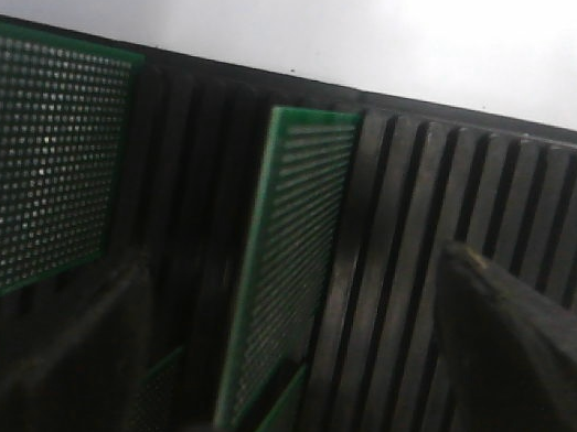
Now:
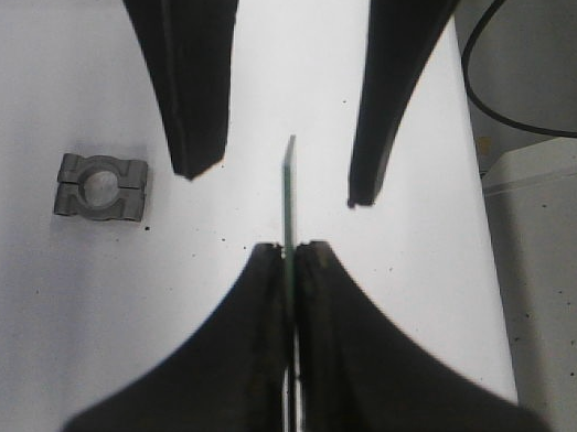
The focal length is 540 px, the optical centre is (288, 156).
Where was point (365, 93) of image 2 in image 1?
moved
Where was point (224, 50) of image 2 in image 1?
moved
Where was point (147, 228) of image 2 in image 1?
out of view
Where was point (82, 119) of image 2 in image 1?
out of view
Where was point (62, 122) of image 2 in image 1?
out of view
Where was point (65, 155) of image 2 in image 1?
out of view
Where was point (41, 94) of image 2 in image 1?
out of view
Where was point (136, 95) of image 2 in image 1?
out of view
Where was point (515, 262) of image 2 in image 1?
out of view
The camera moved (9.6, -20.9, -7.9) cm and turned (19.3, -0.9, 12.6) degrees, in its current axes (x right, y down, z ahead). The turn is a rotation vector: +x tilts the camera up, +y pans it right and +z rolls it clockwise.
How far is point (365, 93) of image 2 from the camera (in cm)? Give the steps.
Match in image 1: it moved, so can't triangulate
Depth by eye ≈ 12.4 cm
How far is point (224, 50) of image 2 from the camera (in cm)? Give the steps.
Match in image 1: it moved, so can't triangulate
Depth by eye ≈ 15.1 cm
